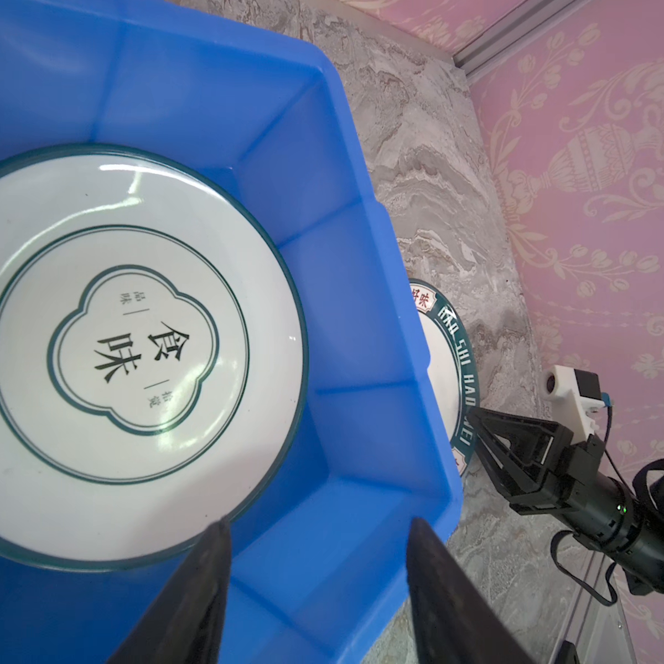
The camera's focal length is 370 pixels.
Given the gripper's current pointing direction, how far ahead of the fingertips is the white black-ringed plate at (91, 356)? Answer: About 9 cm along the axis.
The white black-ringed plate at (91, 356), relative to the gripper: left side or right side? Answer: Pretty sure it's left.
